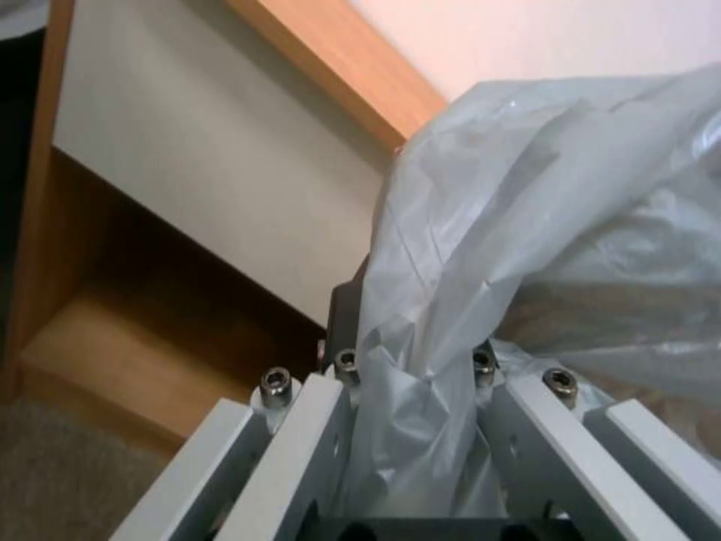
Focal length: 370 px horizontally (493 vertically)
Ranking the spot at (23, 445) and the spot at (427, 158) by distance from the camera, which comes out farther? The spot at (23, 445), I'd say.
Give the depth of the spot at (295, 207) relative to the camera. Answer in cm. Roughly 29.9 centimeters.
How much farther off is the spot at (56, 280) than the spot at (573, 476)? Answer in cm. It's 32.9 centimeters farther away.
